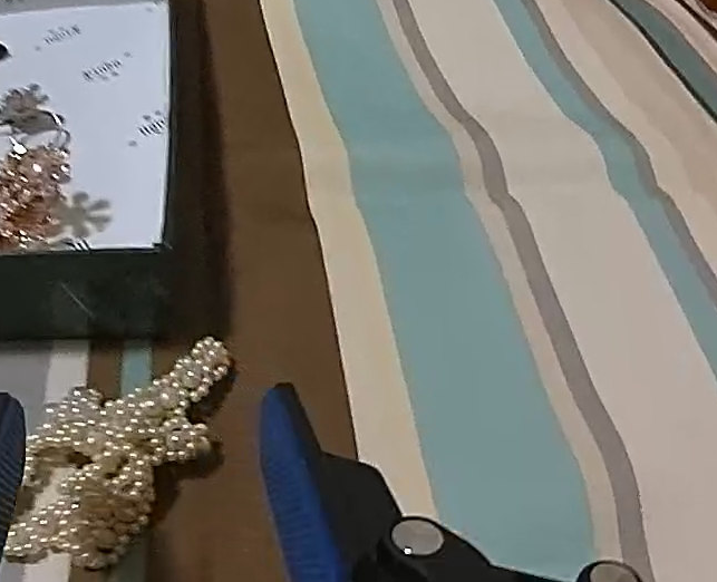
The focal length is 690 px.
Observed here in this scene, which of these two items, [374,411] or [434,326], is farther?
[434,326]

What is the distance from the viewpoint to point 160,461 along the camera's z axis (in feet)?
0.477

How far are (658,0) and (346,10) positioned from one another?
0.809ft

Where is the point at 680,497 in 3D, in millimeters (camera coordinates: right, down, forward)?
(94, 56, 170)

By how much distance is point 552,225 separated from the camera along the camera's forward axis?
0.232 metres

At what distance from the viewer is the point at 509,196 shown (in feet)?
0.781

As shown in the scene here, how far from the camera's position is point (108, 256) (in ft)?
0.496

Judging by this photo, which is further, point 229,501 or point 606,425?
point 606,425

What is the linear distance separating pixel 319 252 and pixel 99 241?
0.221 feet

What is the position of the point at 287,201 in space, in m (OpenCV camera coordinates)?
(-0.023, -0.029, 0.219)

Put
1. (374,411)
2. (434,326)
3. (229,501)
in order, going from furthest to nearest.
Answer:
(434,326)
(374,411)
(229,501)

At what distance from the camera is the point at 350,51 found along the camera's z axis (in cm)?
28.8

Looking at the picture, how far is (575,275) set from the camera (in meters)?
0.218

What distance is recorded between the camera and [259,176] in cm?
22.5

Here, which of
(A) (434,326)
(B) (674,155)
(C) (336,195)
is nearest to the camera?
(A) (434,326)

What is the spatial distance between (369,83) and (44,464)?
19.7 cm

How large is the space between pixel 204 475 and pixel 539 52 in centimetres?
25.9

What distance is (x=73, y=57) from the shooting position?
0.872 feet

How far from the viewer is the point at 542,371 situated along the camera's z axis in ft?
0.625

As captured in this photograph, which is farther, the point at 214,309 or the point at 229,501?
the point at 214,309

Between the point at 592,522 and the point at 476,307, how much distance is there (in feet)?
0.236

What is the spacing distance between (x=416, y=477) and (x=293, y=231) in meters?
0.087

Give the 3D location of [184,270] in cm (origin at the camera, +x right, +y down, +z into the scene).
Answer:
(-5.0, -0.6, 19.2)
